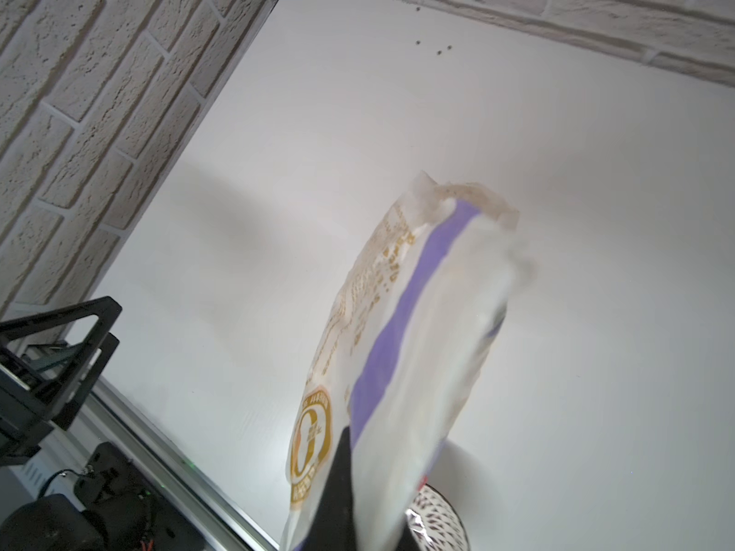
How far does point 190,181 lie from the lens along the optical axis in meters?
0.503

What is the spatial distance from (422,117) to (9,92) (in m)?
0.504

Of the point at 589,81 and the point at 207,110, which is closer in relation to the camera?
the point at 589,81

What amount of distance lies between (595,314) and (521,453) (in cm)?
16.4

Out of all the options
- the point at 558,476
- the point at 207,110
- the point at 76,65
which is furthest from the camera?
the point at 207,110

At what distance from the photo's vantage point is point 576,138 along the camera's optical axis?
1.288 ft

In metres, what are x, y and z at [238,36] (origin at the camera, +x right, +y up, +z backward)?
(-0.235, 0.405, -0.552)

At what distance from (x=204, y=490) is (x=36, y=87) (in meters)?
0.505

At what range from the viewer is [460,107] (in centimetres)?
43.4

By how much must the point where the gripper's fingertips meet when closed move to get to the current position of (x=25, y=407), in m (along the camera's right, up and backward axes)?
(-0.208, -0.025, -0.091)

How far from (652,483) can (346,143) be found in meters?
0.507

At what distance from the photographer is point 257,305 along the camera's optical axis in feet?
1.409

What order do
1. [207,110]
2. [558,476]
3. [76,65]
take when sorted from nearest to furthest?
[558,476] < [76,65] < [207,110]

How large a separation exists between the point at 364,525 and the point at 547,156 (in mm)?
447

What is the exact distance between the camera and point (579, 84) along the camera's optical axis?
408 mm

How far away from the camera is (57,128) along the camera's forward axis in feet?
1.313

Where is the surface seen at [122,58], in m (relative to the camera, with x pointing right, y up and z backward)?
(-0.345, 0.285, -0.427)

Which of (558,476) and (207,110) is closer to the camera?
(558,476)

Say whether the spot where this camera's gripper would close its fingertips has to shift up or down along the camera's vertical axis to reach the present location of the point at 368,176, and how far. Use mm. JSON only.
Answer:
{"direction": "up", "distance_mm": 182}

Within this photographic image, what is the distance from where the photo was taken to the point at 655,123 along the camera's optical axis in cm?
37.9

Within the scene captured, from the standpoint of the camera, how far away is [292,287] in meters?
0.425

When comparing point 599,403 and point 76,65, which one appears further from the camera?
point 76,65

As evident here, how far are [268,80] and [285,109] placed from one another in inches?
2.74

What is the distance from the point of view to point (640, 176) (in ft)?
1.207

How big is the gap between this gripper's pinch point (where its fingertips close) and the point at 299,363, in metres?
0.322

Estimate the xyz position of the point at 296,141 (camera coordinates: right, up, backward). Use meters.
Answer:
(-0.111, 0.195, -0.477)

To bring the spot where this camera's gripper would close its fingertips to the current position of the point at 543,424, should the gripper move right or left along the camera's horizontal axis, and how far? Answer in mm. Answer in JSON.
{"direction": "right", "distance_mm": 189}
